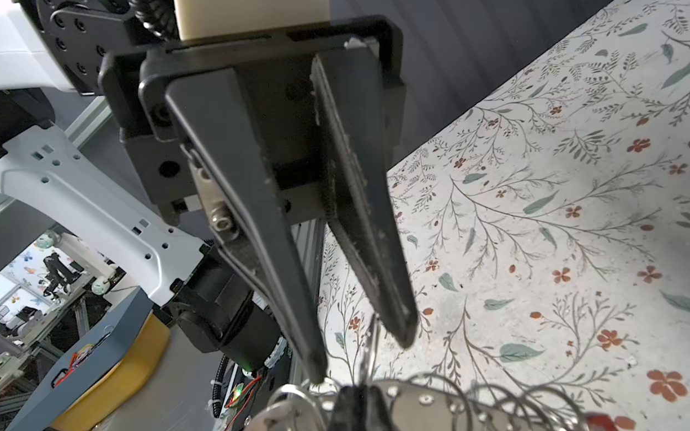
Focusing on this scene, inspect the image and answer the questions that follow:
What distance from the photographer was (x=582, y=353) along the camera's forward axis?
0.232 metres

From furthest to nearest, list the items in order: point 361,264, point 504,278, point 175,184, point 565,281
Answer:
point 504,278, point 565,281, point 175,184, point 361,264

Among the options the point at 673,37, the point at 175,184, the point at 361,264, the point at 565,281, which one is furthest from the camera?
the point at 673,37

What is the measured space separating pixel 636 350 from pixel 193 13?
276mm

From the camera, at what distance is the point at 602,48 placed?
1.446ft

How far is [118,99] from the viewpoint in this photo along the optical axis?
12.0 cm

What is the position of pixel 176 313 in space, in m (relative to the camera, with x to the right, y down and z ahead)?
(-0.176, 0.095, 0.405)

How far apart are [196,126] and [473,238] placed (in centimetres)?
32.4

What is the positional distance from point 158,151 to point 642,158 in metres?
0.353

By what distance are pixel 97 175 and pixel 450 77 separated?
20.83 inches

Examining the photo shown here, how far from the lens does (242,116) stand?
10.4cm

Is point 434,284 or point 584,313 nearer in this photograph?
point 584,313

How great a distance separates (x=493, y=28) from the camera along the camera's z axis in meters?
0.591

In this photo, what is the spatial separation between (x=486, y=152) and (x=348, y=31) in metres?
0.374

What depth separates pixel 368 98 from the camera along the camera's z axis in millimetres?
111

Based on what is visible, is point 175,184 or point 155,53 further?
point 175,184

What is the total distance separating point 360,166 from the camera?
10.0cm

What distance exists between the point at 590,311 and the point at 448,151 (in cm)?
32.6

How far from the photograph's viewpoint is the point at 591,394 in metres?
0.215

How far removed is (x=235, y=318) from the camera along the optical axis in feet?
1.414

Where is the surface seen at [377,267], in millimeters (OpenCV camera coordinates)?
(8, 12, 93)

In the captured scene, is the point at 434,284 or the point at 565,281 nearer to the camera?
the point at 565,281

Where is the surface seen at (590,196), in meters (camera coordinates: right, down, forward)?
(0.210, -0.016, 0.306)
